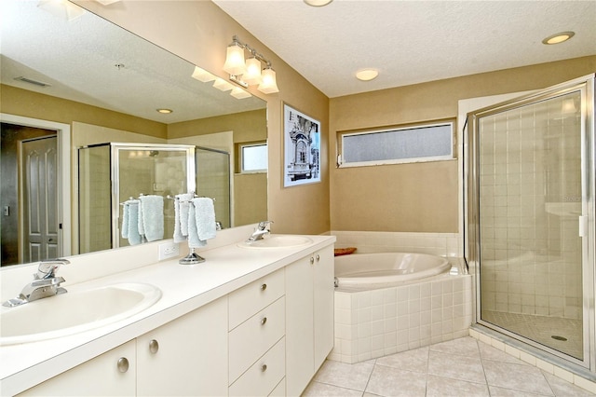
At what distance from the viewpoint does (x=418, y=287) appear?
2.41 m

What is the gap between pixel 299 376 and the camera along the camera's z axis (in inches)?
67.2

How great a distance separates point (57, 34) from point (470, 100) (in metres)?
3.28

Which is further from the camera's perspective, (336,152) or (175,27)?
(336,152)

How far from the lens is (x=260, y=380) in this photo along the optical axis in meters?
1.33

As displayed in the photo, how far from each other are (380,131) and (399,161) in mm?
421

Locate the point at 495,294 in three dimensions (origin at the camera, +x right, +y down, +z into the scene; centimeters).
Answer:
(171, 82, 273)

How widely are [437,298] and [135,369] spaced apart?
7.51 feet

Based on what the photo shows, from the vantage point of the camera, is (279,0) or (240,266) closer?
(240,266)

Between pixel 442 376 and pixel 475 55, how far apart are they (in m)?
2.53

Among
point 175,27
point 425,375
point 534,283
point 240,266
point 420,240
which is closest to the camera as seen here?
point 240,266

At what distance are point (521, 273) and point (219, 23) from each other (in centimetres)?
306

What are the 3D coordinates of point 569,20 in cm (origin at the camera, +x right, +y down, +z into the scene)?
(186, -122, 217)

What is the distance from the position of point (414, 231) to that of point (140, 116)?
288 cm

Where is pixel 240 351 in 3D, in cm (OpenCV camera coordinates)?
(-22, 58, 121)

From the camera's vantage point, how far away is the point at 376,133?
3646mm

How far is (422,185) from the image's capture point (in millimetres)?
3387

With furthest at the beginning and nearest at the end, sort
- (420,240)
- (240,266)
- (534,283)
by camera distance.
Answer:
1. (420,240)
2. (534,283)
3. (240,266)

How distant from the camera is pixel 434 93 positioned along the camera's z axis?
330 cm

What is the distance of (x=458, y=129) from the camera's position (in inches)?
126

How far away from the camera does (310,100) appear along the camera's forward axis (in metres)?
3.27

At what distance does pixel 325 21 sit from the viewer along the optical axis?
7.06 feet

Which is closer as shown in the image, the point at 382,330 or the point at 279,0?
the point at 279,0
